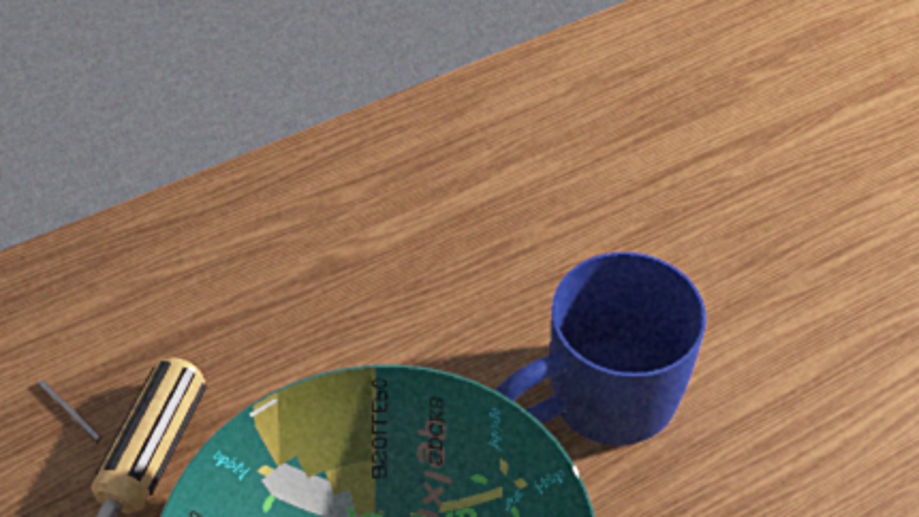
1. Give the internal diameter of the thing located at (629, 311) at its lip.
6.9cm
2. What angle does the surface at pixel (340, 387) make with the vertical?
21 degrees
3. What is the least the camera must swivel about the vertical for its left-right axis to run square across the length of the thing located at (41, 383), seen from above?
45 degrees
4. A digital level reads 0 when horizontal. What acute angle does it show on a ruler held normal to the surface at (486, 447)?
34 degrees
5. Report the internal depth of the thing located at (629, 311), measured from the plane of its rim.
6.5cm
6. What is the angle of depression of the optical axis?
51 degrees
